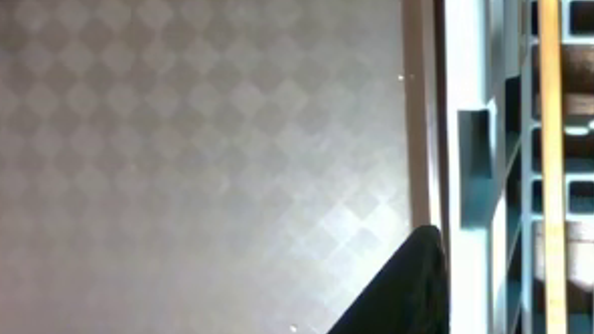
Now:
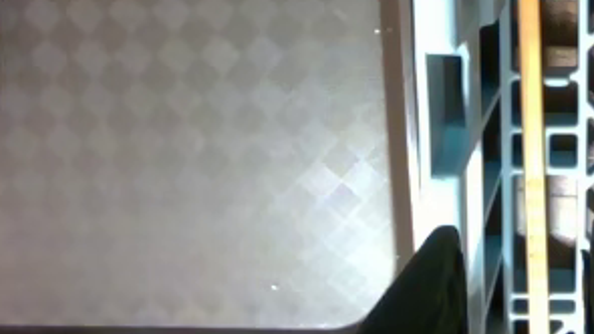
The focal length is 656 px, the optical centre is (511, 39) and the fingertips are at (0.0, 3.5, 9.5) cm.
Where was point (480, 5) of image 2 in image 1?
[505, 58]
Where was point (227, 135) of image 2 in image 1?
[252, 177]
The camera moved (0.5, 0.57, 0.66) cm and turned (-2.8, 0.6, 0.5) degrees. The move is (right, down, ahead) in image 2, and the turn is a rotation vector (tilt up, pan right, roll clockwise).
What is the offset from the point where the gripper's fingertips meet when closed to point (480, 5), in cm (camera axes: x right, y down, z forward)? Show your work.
In image 1: (505, 58)
Lens distortion: small
Corrected for the turn = (505, 58) rotated by (2.8, -0.6, -0.5) degrees = (498, 26)
Shift in y = 26 - 5 = 21 px
Pixels from centre = 26 - 39 = -13 px
Depth = (focal length * move down - pixels from centre * move ahead) / shift = (656 * 0.57 - (-13) * 0.66) / 21 = (373.92 - (-8.58)) / 21 = 382.5 / 21 = 18.2 cm
Right of the camera = (x - centre x) * depth / focal length = (480 - 511) * 18.2 / 656 = -0.9 cm
Down from the camera = (y - centre y) * depth / focal length = (5 - 39) * 18.2 / 656 = -0.9 cm
Offset = (right, down, depth) - fingertips = (-0.9, -0.9, 18.2) - (0.0, 3.5, 9.5) = (-0.9, -4.4, 8.7) cm
Is that point where the fingertips would close? no
